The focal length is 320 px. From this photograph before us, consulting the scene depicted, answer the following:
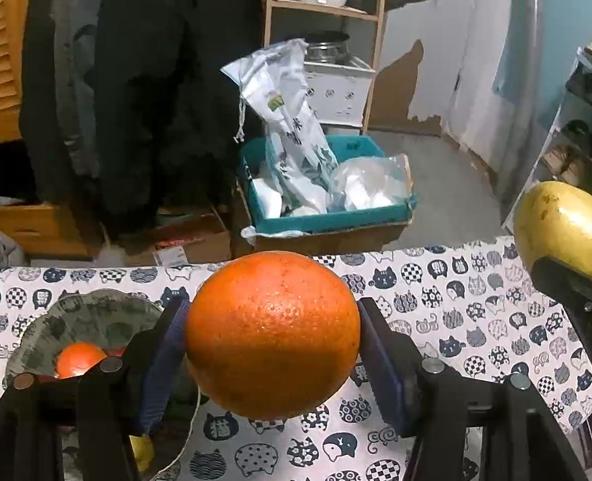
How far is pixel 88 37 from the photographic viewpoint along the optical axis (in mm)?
367

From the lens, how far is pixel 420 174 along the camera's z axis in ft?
4.831

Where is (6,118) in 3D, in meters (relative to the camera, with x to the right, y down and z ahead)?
(-0.652, -0.267, 0.459)

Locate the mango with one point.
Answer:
(564, 231)

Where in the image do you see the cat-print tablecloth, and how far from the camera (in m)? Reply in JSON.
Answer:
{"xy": [455, 309], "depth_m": 0.458}

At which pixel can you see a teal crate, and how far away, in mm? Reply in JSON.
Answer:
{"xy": [324, 221], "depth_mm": 596}

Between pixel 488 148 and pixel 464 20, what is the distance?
30.23 inches

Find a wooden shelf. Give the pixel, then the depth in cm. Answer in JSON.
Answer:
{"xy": [323, 8], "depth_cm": 62.2}

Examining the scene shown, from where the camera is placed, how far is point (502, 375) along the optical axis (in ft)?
1.228

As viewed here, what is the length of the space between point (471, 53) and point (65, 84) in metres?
1.964

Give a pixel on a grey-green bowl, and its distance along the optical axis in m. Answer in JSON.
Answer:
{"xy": [100, 315], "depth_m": 0.356}

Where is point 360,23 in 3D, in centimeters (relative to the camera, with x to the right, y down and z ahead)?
(23.9, -73.1, 89.6)

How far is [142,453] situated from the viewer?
8.73 inches

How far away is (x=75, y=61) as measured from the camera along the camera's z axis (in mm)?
381

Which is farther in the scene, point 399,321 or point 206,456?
point 399,321

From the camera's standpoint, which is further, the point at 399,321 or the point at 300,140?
the point at 300,140

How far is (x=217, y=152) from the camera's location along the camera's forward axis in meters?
0.620

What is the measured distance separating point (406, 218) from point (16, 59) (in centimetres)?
91.5

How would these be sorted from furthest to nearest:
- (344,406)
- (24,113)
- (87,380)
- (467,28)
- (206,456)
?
(467,28) → (24,113) → (344,406) → (206,456) → (87,380)

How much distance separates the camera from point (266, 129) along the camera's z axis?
1.936 feet

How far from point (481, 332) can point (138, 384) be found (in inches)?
19.93

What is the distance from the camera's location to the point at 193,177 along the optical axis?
667 mm
